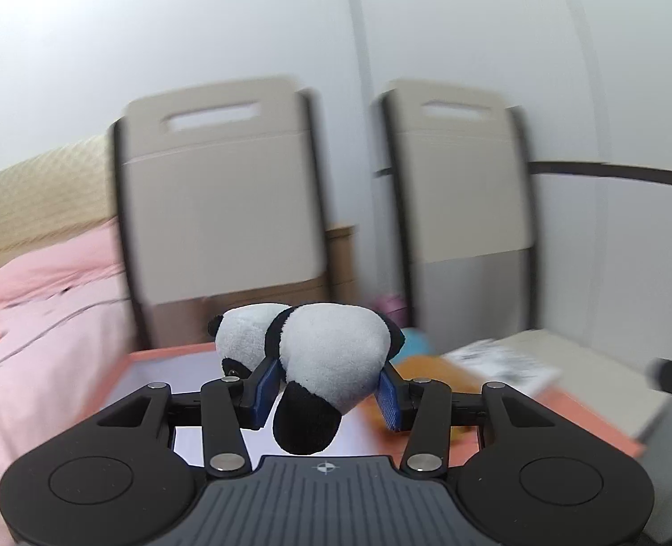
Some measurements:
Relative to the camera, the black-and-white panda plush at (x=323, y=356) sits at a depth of five inches.
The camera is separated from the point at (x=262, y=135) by eighteen inches.
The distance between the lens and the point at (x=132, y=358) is seventeen inches.
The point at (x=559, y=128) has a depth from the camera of twenty inches.
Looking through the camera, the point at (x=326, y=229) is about twenty inches away.
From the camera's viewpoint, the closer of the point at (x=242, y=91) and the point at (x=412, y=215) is the point at (x=242, y=91).
